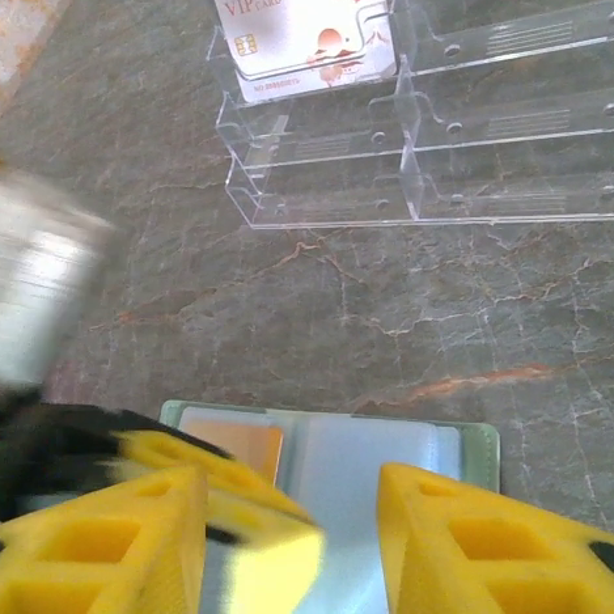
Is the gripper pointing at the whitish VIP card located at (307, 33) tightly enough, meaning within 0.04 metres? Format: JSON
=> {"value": false}
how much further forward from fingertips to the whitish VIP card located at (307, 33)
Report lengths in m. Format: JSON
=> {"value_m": 0.200}
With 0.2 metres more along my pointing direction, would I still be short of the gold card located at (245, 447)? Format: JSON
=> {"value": false}
